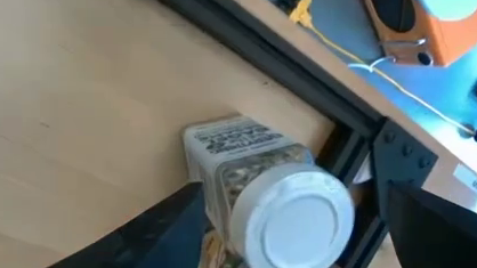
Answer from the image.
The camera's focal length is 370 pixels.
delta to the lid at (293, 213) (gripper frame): 2 millimeters to the right; 14 millimeters down; 16 millimeters forward.
